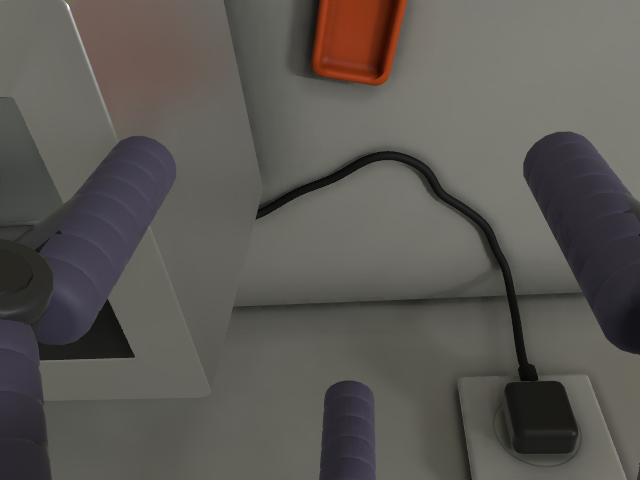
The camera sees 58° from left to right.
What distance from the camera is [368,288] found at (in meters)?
0.458

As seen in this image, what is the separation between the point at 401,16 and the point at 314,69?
56 millimetres

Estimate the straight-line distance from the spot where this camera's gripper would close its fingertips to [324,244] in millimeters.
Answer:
304

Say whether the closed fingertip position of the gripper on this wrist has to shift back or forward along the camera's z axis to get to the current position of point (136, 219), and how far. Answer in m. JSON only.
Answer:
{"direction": "back", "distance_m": 0.027}

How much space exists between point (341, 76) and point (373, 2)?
0.142 ft

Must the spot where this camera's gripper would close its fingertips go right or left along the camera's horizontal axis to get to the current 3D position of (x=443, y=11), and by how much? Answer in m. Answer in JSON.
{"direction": "right", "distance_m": 0.063}

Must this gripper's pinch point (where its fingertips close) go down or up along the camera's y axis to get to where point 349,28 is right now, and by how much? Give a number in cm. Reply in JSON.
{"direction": "up", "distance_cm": 12.7}

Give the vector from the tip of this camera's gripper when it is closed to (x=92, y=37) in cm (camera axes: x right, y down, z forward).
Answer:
(-7.3, -6.6, 4.1)

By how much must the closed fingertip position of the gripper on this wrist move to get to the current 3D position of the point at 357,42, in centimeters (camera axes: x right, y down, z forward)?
(1.6, -12.0, 20.3)

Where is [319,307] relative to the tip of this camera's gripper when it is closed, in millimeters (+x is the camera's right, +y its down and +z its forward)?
(-6, 48, 343)

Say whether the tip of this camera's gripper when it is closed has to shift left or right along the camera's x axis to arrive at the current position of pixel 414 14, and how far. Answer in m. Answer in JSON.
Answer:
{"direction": "right", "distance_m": 0.047}

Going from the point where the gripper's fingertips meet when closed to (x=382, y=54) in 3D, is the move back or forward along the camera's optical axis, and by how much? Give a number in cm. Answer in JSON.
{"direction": "forward", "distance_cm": 20.5}

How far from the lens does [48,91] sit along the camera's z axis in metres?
0.174

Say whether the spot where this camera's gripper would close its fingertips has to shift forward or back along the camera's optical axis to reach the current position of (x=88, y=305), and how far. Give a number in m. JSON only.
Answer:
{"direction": "back", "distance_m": 0.045}

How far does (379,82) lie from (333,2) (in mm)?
51

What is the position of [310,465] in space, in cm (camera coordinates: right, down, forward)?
(-0.6, 14.1, 36.2)

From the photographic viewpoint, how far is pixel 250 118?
37.3cm

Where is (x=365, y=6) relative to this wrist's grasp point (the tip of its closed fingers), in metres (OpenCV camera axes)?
(0.019, -0.136, 0.191)

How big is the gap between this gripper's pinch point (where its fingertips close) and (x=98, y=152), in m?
0.101

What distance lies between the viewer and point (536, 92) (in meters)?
0.351
